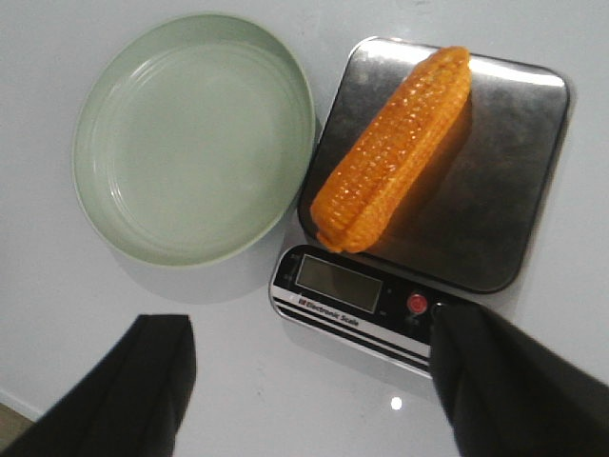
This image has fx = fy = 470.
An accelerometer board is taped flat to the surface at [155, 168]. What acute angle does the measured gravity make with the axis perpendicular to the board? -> 2°.
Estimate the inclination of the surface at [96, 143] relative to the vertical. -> 49°.
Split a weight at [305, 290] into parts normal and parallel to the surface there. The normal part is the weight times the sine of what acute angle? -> 88°.
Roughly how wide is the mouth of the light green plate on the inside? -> 19 cm.
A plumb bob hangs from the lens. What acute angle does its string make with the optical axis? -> 17°.
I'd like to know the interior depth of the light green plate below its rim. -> 2 cm.
